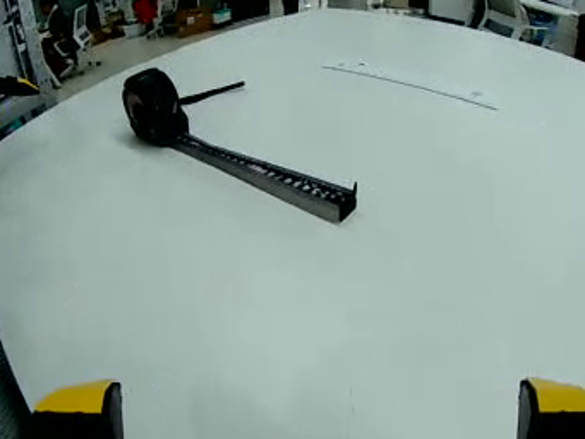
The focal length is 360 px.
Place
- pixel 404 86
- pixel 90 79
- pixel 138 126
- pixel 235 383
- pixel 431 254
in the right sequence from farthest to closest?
pixel 90 79
pixel 404 86
pixel 138 126
pixel 431 254
pixel 235 383

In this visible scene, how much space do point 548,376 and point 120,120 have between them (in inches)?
22.86

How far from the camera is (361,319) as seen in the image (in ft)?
0.703

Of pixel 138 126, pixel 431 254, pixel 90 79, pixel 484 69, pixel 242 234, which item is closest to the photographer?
pixel 431 254

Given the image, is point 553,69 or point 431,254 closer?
point 431,254

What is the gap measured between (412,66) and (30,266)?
24.73 inches

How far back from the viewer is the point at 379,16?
967mm

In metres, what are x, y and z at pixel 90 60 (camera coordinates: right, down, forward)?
(-2.542, -1.930, 3.671)

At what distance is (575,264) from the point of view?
0.220 m

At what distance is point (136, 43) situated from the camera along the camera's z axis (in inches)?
166.06

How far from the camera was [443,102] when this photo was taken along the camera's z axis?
445 mm

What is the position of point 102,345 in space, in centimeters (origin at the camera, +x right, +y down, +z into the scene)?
(-13.0, 8.4, 21.1)

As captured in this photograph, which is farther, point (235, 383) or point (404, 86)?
point (404, 86)

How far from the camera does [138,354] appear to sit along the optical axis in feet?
0.676

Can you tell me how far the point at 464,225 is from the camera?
26.7 cm

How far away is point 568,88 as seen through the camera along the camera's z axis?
1.681 feet

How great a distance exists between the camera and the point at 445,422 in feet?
0.516

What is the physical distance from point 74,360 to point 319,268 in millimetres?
186

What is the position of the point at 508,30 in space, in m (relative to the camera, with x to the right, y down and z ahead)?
(1.604, -1.447, 2.109)

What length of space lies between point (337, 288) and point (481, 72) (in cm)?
53.9

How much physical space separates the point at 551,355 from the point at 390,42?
0.716 meters

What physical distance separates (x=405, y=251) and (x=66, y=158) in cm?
44.5

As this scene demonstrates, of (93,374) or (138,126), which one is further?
(138,126)
